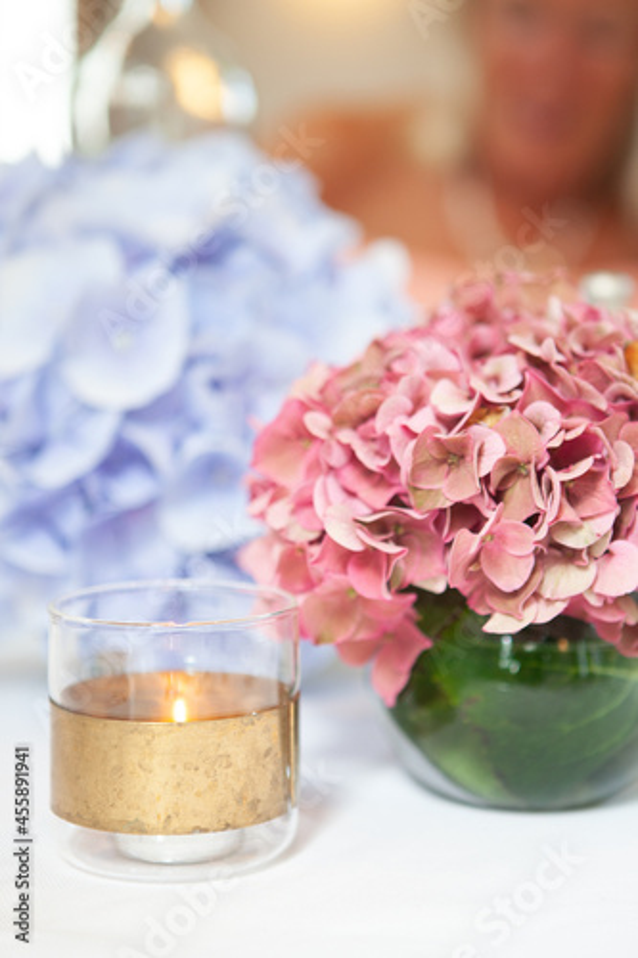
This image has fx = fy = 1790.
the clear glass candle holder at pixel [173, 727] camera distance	0.51 meters
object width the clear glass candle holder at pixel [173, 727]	0.07 meters
